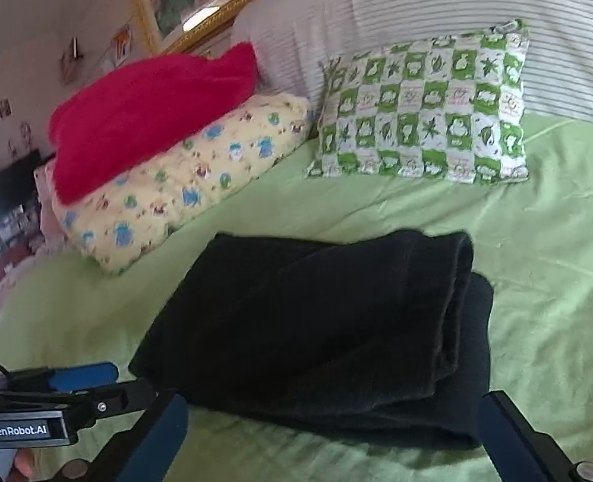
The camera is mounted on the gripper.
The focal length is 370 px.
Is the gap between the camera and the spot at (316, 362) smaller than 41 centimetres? Yes.
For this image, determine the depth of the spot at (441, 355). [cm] 16.3 centimetres.
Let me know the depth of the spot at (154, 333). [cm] 26.5 centimetres.
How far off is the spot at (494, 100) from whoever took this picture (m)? 0.377 metres.
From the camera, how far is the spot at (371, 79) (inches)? 19.6 inches.
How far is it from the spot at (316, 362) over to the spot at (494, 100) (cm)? 37.7 centimetres.
